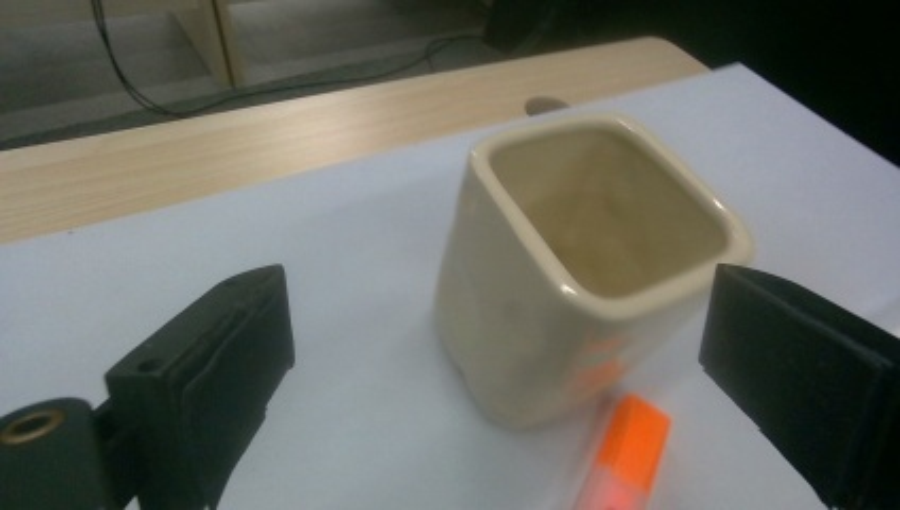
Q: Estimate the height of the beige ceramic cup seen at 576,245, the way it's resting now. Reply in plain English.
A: It stands 4.2 inches high.
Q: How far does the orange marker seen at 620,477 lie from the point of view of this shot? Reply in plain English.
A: That's 7.4 inches.
